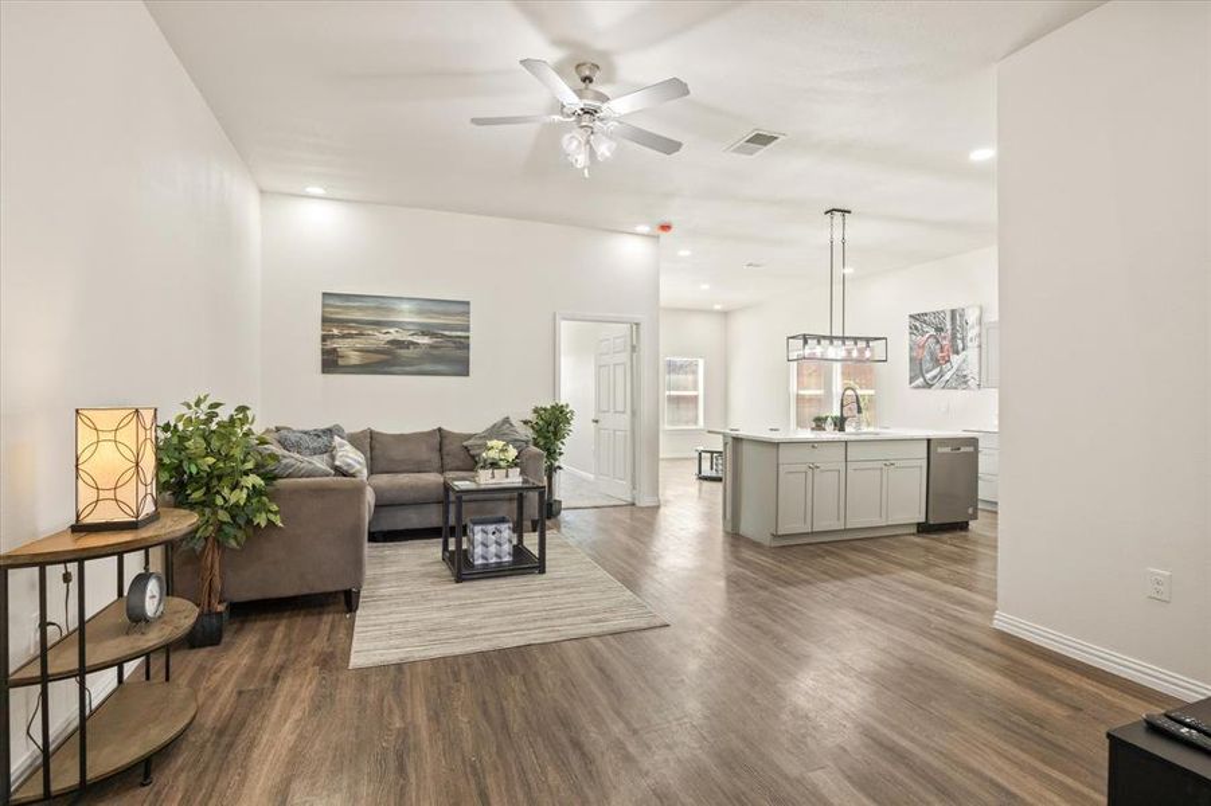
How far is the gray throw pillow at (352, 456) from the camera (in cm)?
460.5
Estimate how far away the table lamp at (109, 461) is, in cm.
195.2
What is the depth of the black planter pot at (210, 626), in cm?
296.1
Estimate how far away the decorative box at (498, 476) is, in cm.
423.8
